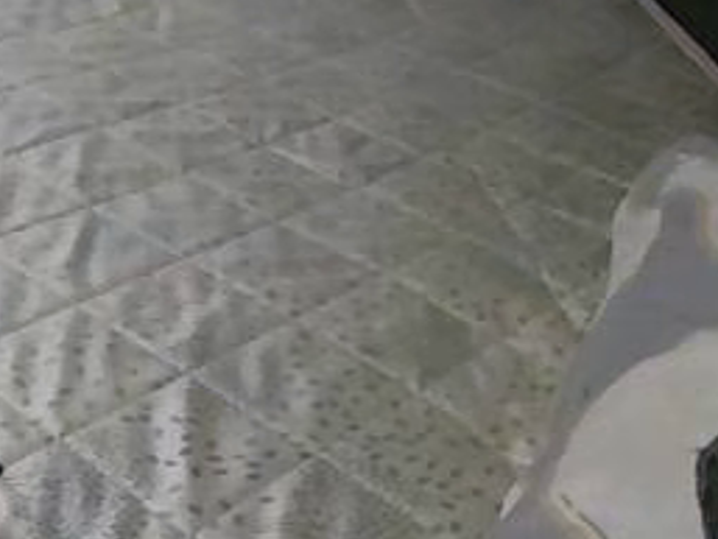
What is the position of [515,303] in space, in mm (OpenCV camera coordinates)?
(104, 25, 783)

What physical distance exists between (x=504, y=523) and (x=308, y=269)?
33.8 centimetres

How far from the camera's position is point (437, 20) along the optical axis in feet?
3.98

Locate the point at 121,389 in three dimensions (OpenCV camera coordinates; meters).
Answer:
(-0.135, 0.069, 0.635)

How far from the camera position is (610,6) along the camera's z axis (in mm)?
1319

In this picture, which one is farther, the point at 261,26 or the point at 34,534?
the point at 261,26

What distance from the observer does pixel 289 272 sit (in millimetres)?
768

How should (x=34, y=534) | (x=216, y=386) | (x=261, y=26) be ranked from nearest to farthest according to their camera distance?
(x=34, y=534) < (x=216, y=386) < (x=261, y=26)

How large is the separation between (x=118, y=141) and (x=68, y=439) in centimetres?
35.4

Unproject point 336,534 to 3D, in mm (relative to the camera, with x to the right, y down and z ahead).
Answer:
(-12, 135, 568)

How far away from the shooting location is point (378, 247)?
0.82m

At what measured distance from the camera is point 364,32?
1155 mm

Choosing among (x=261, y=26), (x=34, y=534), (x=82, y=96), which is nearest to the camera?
(x=34, y=534)

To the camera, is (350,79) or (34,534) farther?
(350,79)

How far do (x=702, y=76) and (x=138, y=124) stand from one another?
0.58m

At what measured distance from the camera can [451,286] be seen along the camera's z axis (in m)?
0.79

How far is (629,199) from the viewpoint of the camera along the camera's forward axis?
0.76 metres

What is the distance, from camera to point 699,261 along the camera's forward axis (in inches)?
23.58

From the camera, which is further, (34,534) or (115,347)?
(115,347)

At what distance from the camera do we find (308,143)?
934 millimetres

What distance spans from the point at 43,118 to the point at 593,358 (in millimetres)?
517

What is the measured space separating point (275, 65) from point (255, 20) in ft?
0.35

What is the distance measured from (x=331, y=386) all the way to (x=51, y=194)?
27.4 cm
